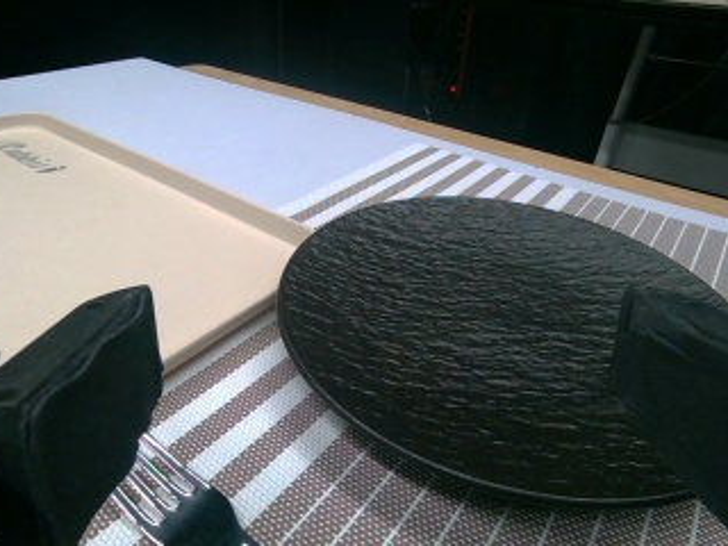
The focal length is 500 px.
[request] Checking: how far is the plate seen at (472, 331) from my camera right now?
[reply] 23 cm
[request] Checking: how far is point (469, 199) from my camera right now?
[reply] 32 cm
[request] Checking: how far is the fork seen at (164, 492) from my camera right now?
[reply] 16 cm
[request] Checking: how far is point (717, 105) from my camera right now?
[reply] 145 cm
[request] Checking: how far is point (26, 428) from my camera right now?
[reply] 5 cm
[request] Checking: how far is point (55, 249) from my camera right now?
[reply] 28 cm
